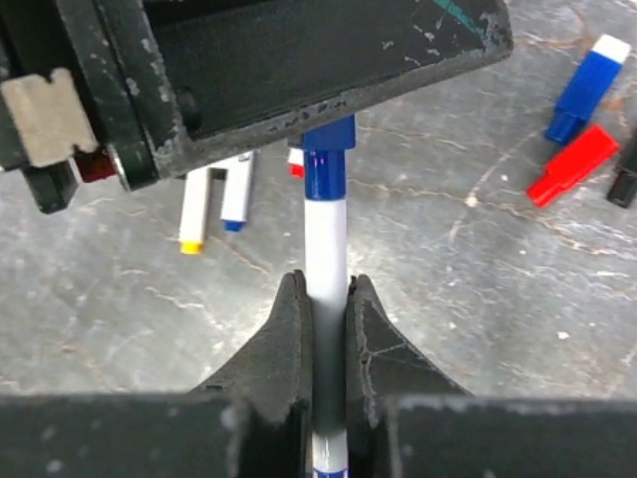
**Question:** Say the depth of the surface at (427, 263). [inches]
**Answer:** 8.6 in

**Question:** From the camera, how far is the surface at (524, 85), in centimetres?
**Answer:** 20.8 cm

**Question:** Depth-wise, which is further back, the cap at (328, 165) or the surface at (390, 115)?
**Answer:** the surface at (390, 115)

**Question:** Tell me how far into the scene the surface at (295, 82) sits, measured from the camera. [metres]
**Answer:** 0.092 m

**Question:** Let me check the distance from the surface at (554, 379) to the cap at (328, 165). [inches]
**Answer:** 5.6 in

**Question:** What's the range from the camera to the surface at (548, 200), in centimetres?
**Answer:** 19.8 cm

